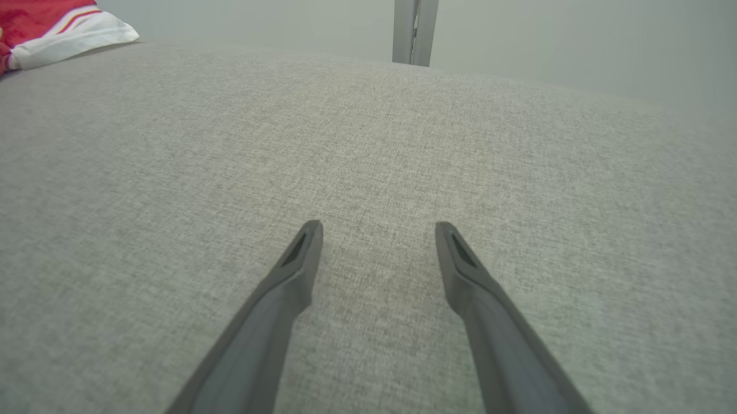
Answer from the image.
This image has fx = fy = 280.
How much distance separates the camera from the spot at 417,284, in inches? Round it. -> It's roughly 4 inches from the lens.
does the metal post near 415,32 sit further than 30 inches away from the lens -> no
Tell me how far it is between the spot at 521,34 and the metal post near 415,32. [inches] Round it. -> I get 7 inches.
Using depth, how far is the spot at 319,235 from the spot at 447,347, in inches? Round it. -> Around 2 inches, point to point.
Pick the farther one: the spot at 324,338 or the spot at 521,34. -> The spot at 521,34.
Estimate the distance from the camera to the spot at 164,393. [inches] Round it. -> 3 inches from the camera.
